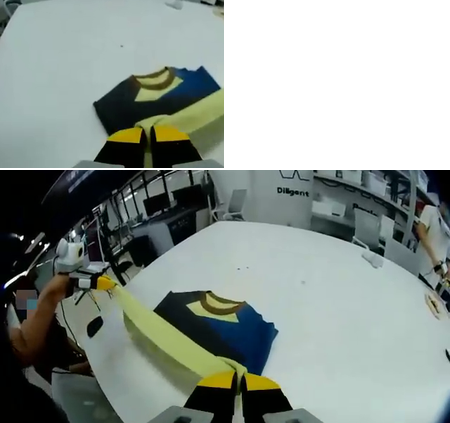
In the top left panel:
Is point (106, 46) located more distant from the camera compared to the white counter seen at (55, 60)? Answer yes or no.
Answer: yes
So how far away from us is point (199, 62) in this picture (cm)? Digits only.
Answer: 46.2
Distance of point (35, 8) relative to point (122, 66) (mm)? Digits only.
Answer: 641
